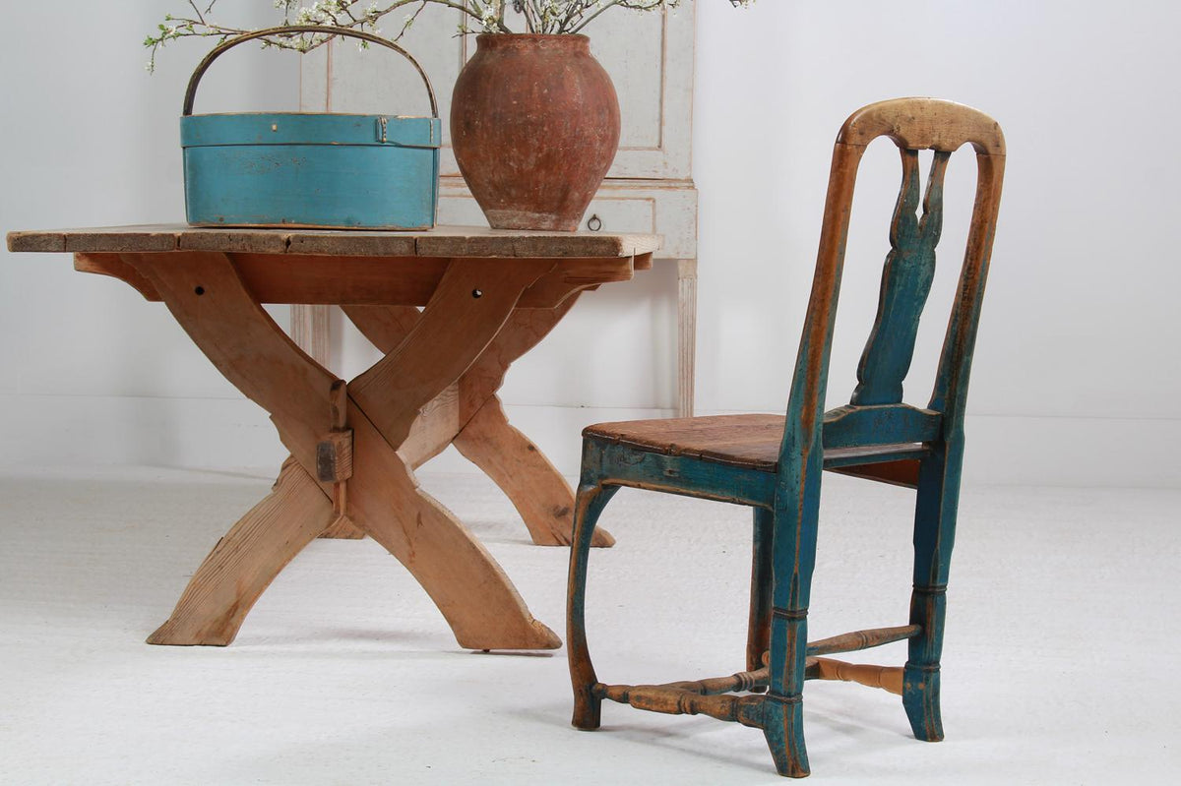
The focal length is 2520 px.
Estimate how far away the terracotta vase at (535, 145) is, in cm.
429.5
